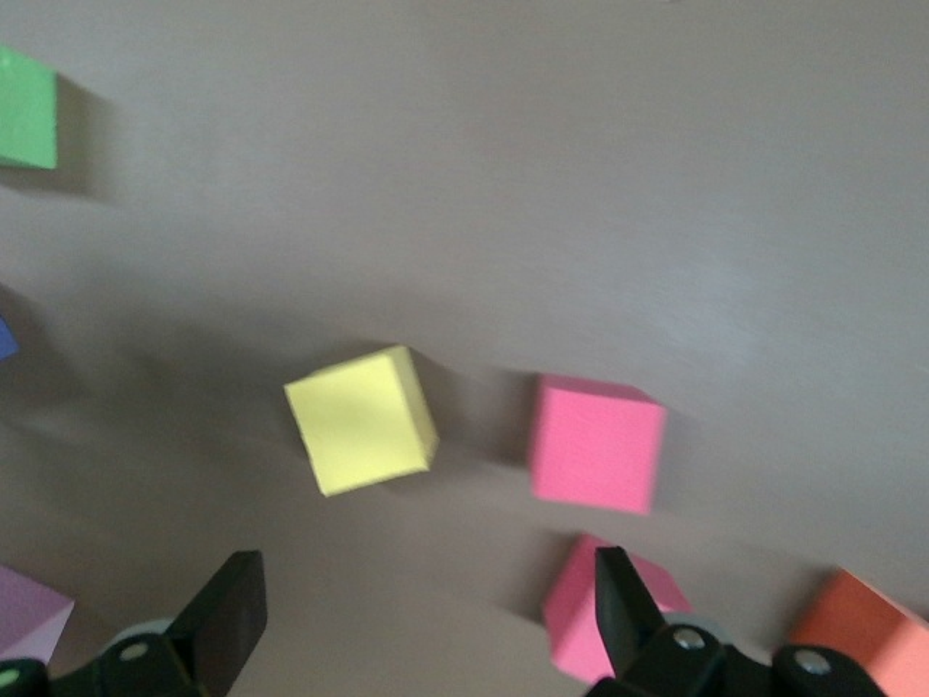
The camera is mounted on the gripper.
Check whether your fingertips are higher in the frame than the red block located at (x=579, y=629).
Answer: Yes.
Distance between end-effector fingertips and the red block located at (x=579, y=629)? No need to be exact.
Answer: Close to 18 cm.
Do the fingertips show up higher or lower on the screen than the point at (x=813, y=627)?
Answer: The fingertips are higher in the image.
